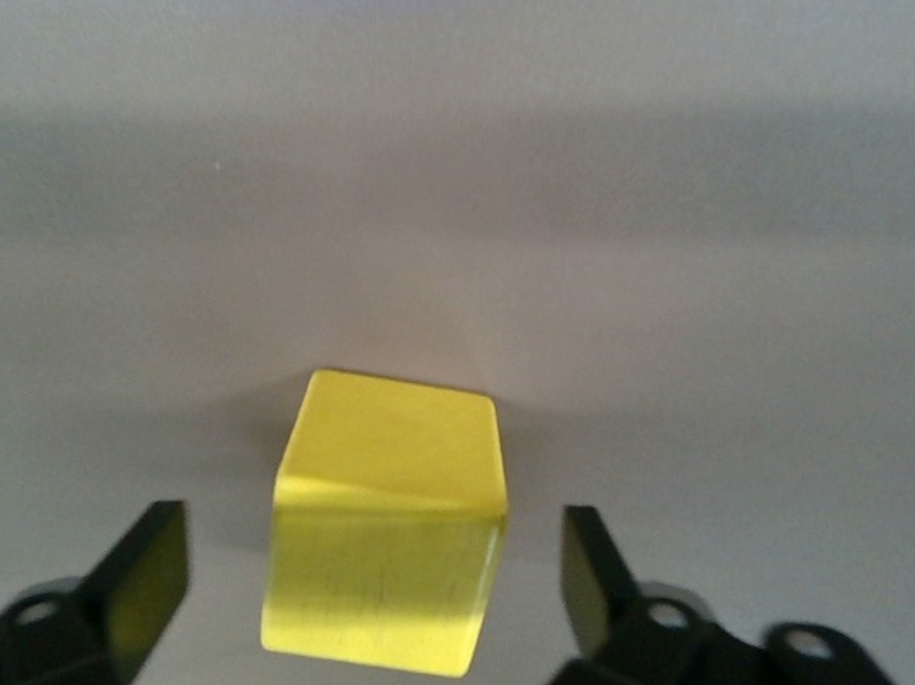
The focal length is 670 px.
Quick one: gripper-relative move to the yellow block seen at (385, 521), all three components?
Right: 0.002 meters, up: 0.010 meters, back: 0.018 meters
